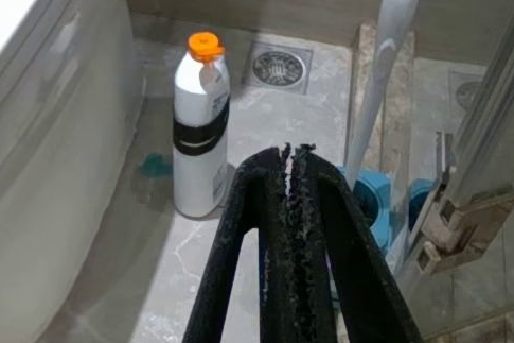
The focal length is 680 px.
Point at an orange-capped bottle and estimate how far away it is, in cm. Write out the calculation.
Location: (200, 125)
Opposite edges: (171, 125), (228, 124)
Apparent span = √((228 - 171)² + (125 - 124)²) = 57 px
Actual span ≈ 6.4 cm
Distance = focal length × actual span / apparent span = 680 × 6.4 / 57 = 76.4 cm
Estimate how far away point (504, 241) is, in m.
0.591
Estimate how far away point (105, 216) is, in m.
0.859
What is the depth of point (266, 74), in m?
1.009
